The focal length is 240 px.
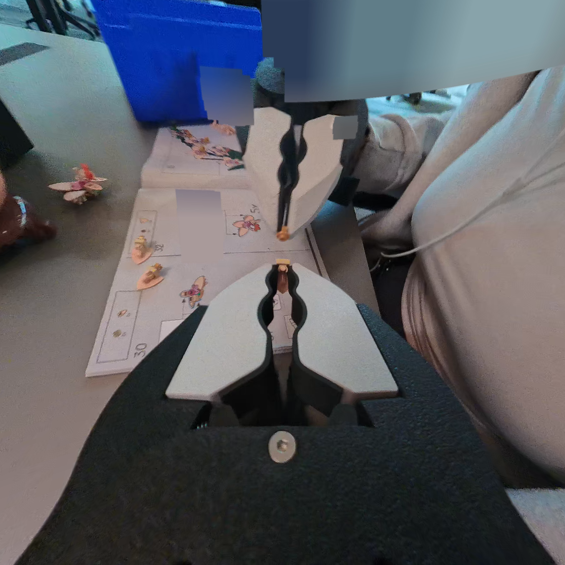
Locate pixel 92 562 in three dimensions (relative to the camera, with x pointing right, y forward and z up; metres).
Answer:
(-0.029, 0.037, -0.044)

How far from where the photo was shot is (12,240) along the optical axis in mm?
176

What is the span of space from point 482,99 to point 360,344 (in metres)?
0.281

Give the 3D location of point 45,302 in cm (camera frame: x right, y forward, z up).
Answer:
(-17.1, 17.0, -1.4)

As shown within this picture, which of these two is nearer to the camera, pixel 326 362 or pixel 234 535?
pixel 234 535

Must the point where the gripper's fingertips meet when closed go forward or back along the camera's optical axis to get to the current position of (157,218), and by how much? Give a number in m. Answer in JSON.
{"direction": "forward", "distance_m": 0.092}

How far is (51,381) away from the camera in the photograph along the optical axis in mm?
142

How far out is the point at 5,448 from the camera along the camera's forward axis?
122 millimetres

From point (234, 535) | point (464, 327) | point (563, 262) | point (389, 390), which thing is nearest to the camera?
point (234, 535)

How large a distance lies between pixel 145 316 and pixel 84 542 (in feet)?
0.503

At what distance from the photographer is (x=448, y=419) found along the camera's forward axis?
0.058 metres

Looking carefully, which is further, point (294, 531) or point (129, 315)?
point (129, 315)

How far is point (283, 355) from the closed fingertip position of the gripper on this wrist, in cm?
6.7

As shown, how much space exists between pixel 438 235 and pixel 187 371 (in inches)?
8.94

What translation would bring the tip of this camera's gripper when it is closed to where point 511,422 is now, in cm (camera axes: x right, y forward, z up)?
(14.0, 0.1, -9.5)

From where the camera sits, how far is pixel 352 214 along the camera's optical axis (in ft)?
0.934

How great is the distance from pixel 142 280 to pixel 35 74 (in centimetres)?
50.1

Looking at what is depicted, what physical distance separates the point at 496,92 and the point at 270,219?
0.247m

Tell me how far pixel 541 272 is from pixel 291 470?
188mm

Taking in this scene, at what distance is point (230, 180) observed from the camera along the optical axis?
286 millimetres

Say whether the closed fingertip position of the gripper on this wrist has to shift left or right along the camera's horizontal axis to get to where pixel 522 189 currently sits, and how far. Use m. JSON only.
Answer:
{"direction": "right", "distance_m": 0.167}

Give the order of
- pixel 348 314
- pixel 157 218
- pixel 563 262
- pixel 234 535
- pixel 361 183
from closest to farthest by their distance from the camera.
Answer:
1. pixel 234 535
2. pixel 348 314
3. pixel 563 262
4. pixel 157 218
5. pixel 361 183

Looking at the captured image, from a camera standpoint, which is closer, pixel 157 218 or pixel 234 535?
pixel 234 535

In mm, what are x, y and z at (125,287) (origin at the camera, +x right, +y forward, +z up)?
(-123, 186, -4)

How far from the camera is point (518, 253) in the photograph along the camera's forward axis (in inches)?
6.17

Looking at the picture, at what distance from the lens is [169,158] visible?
0.296 m

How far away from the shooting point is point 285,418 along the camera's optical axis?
0.481ft
